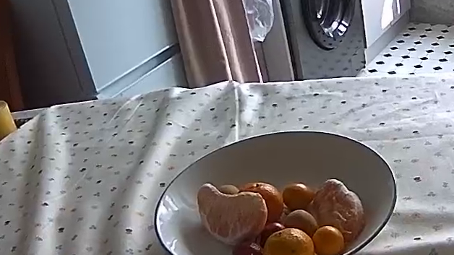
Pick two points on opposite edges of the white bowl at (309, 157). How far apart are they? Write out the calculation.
Real size ≈ 20.4 cm
Edges: (162, 244), (391, 172)
Size in pixels = √((391 − 162)² + (244 − 172)²) = 240 px
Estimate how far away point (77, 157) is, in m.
0.68
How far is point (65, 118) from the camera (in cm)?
80.0
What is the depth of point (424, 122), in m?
0.57
